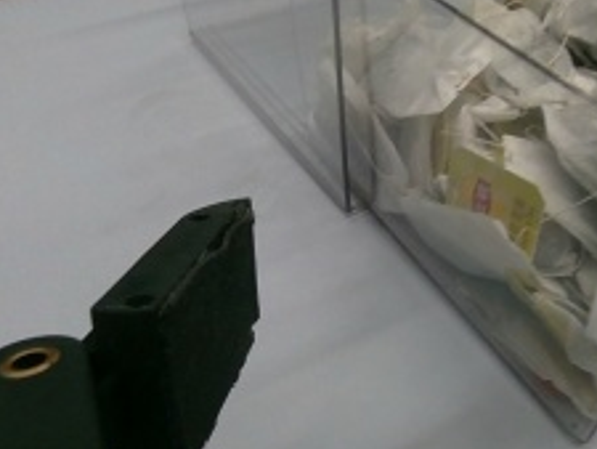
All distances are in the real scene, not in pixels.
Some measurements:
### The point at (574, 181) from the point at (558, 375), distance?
Close to 5.3 centimeters.

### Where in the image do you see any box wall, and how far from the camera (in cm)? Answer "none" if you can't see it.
(264, 33), 23.0 centimeters

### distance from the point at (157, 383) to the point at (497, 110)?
Roughly 13.9 centimeters in a straight line.

